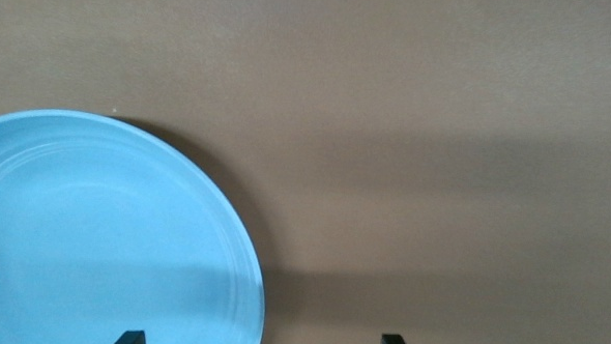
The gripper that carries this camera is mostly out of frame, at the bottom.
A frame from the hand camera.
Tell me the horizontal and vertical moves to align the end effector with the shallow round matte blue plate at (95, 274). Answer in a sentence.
Depth aside, aligning with the shallow round matte blue plate at (95, 274) needs a move of 4.1 inches left and 0.3 inches up.
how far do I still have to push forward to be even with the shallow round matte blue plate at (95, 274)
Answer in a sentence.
Ignoring sideways offset, the shallow round matte blue plate at (95, 274) is ahead of the fingertips along the gripper's axis by 2.7 inches.
